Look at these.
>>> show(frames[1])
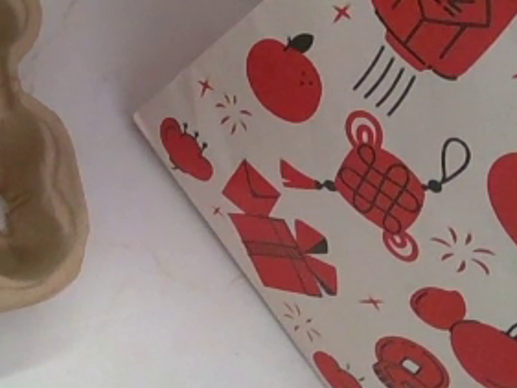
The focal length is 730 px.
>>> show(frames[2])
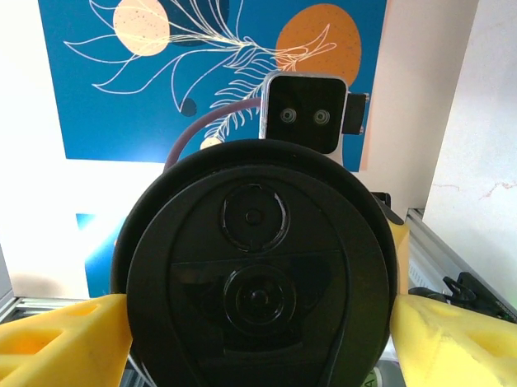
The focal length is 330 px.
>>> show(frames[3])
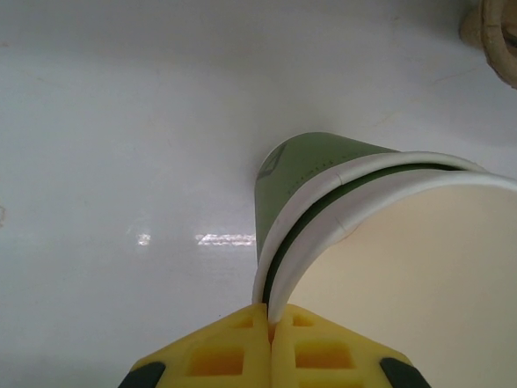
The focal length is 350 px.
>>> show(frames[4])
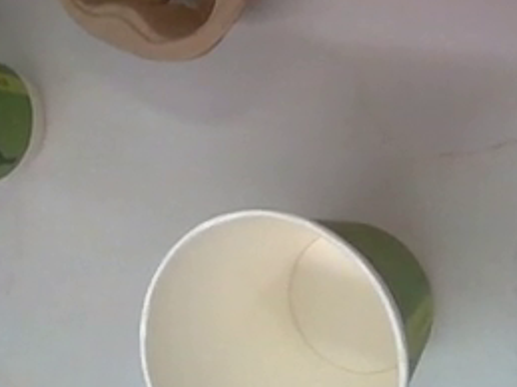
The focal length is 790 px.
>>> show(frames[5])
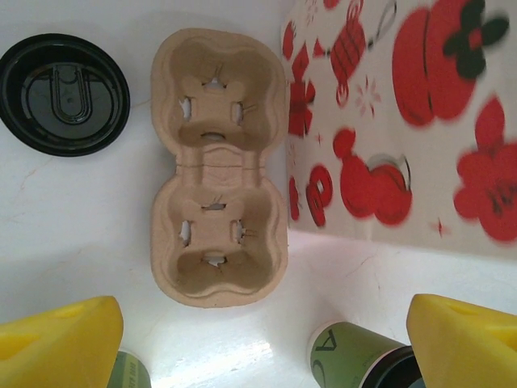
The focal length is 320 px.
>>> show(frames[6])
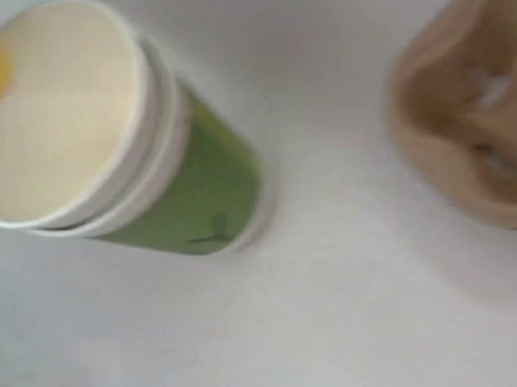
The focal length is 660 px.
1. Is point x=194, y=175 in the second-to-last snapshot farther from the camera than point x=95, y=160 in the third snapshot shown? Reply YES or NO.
YES
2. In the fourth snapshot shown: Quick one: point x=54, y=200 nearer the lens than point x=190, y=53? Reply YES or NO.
NO
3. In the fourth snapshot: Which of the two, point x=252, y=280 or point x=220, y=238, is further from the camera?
point x=252, y=280
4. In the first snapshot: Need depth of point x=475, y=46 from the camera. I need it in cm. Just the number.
23.9
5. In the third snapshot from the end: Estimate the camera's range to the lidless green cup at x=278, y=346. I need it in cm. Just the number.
34.6
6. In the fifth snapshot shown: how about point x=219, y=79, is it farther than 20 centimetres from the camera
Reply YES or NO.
YES
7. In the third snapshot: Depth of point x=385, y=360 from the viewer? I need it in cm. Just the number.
6.2
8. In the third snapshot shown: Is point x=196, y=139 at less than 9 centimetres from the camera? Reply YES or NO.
NO
